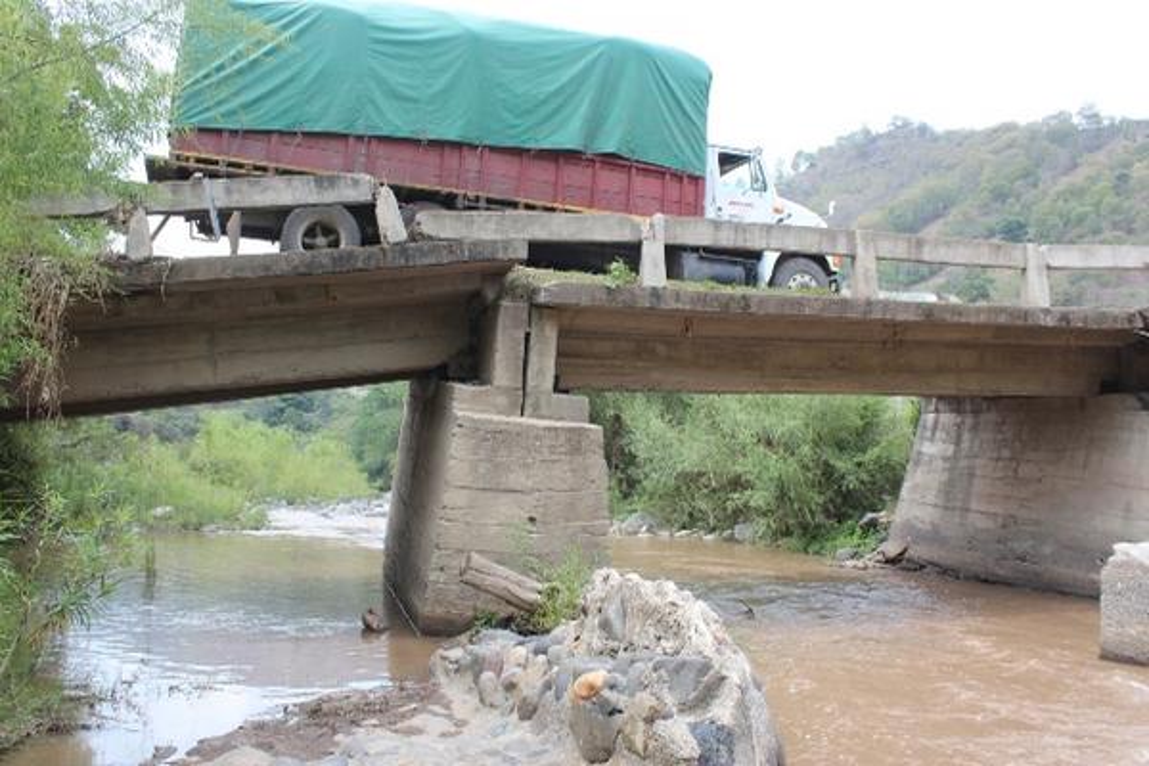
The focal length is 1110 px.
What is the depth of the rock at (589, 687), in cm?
558.4
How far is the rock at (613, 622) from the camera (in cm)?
672.3
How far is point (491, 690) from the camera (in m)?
7.096
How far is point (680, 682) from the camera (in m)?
5.414
